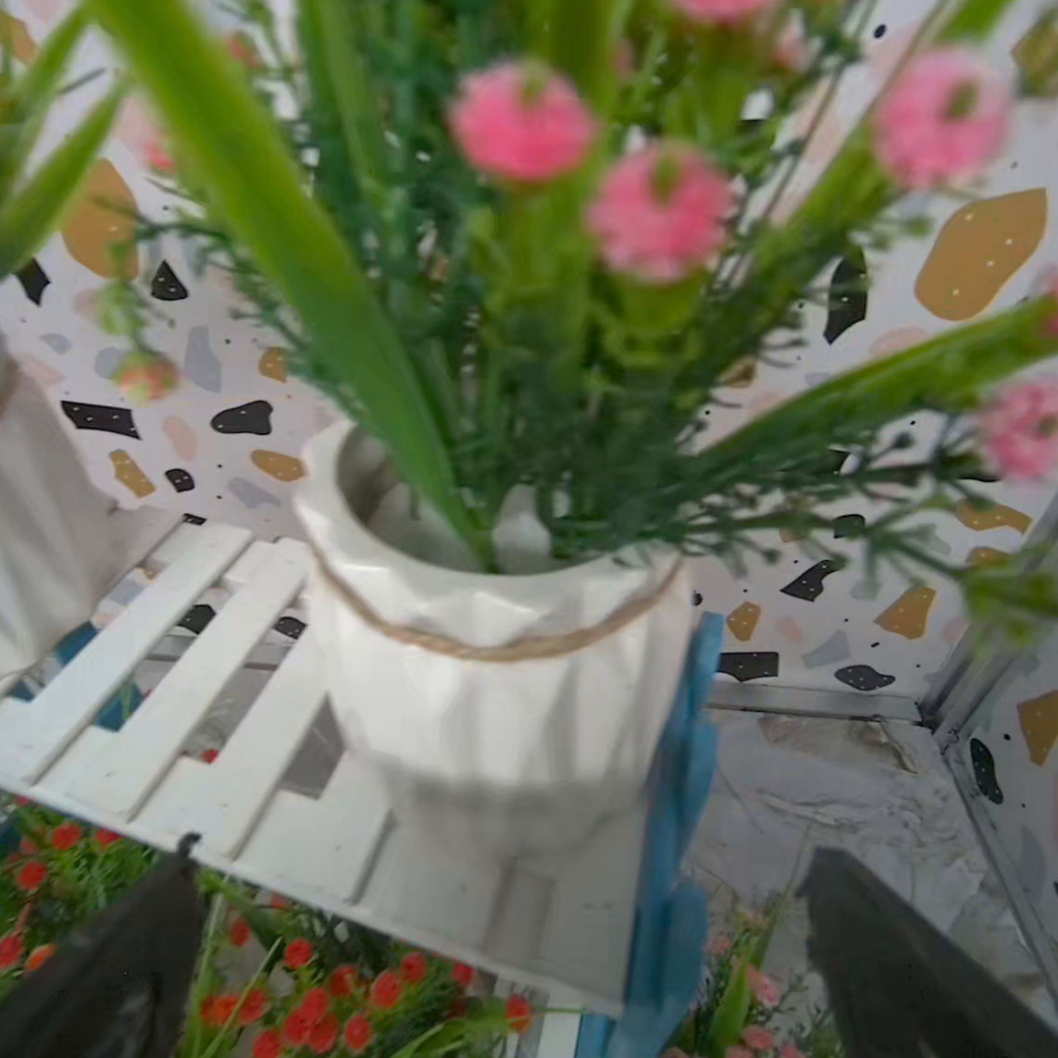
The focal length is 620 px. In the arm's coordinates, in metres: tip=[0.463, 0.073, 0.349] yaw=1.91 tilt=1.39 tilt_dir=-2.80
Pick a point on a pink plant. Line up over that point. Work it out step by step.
Pink plant: at (948, 104)
Going straight down, the gripper lands at: (511, 1020)
Gap right in the picture: about 0.036 m
Gap up in the picture: about 0.015 m
Picture right, in the arm's axes = (cos(yaw), sin(yaw)) = (cos(1.91), sin(1.91)) = (-0.333, 0.943)
Picture up, in the arm's axes = (-sin(yaw), cos(yaw)) = (-0.943, -0.333)
Move = gap right * picture right + gap up * picture up = 0.036 * (-0.333, 0.943) + 0.015 * (-0.943, -0.333) = (-0.026, 0.029) m
New position = tip + move = (0.463, 0.073) + (-0.026, 0.029) = (0.437, 0.102) m
Length of the move = sqrt((-0.026)^2 + 0.029^2) = 0.039 m
Lined up before moving (within 0.02 m)? 0.039 >= 0.02, so no
